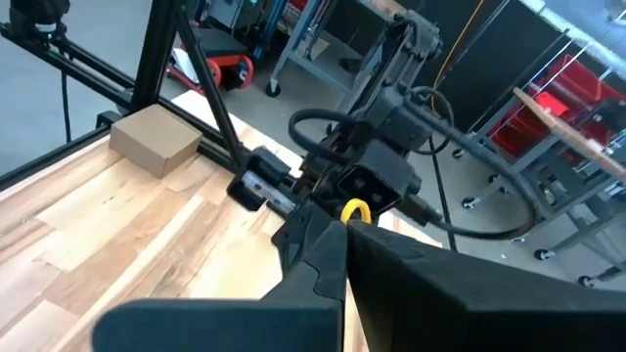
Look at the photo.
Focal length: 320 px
Give me the range from the camera to the spot at pixel <249, 37>. (Unit: metres) Return JSON.
Answer: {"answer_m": 2.61}
Estimate the true distance between the spot at pixel <249, 37> and the spot at pixel <531, 149>. (Unit: metres) Return JSON.
Answer: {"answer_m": 2.56}
Along the viewing direction, how far away is the spot at pixel <259, 126> (metres)? Return JSON.
Answer: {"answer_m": 2.11}
The spot at pixel <541, 34>: less than 6.8 m from camera? Return JSON.
Answer: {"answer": true}
What's the distance from my viewpoint to the spot at pixel <492, 112> (metres)? Return JSON.
Answer: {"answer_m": 4.01}
Find the distance between the spot at pixel <77, 23> and the camera. (Unit: metres) Return JSON.
Answer: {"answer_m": 2.01}
Give me the range from the camera to the spot at pixel <531, 149>. (Unit: metres) Return JSON.
Answer: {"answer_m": 2.68}
What depth would a depth sensor at the camera report for the spot at pixel <77, 279> (metres)? Return JSON.
Answer: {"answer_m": 0.37}
